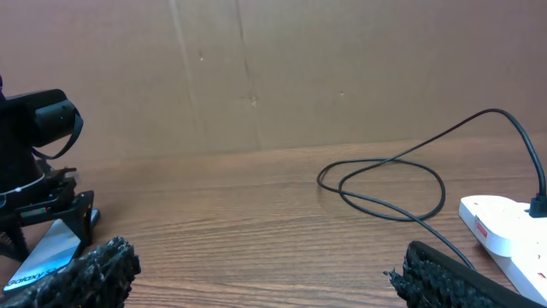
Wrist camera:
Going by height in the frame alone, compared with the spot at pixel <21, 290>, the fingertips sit higher.
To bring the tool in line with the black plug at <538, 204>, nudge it right.
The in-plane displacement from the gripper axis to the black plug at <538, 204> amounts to 26 cm right and 9 cm down.
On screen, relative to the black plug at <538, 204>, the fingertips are lower.
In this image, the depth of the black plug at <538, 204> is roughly 27 cm.
